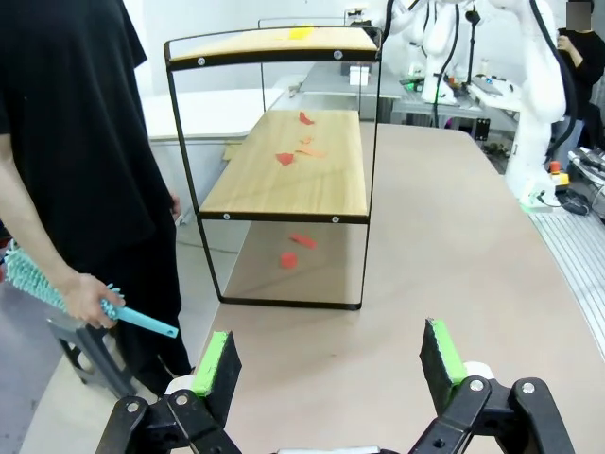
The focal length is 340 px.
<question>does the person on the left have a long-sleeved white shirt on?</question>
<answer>no, the person on the left is wearing a black short-sleeved shirt.</answer>
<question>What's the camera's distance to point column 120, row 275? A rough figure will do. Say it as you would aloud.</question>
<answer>sixty-seven centimetres</answer>
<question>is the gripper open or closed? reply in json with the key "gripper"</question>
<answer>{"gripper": "open"}</answer>
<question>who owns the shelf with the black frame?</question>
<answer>can't tell from the photo</answer>
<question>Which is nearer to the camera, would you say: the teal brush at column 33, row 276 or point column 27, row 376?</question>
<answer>the teal brush at column 33, row 276</answer>
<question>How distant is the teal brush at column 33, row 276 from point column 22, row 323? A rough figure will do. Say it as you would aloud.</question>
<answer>one hundred fifty centimetres</answer>
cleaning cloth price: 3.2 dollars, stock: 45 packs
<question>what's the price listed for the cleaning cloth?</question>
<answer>the cleaning cloth is listed at 3.2 dollars.</answer>
